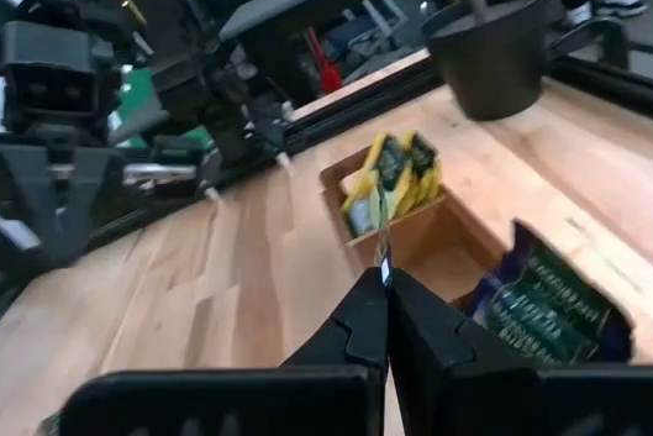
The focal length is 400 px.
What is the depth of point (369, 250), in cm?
26.0
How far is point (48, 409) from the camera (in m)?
0.327
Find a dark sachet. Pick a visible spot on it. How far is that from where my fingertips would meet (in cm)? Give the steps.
Where the fingertips would meet: pixel (390, 281), depth ~ 10.9 cm
Dark sachet: pixel (537, 305), depth ~ 15.6 cm
Ahead = object depth - fingertip depth = 15.6 - 10.9 = 4.7 cm
Right of the fingertips ~ 6.2 cm
Down from the fingertips ~ 1.8 cm
Straight-line distance = sqrt(ahead**2 + right**2 + down**2) = sqrt(4.7**2 + 6.2**2 + 1.8**2) = 8.0 cm
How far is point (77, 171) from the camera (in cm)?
25.3
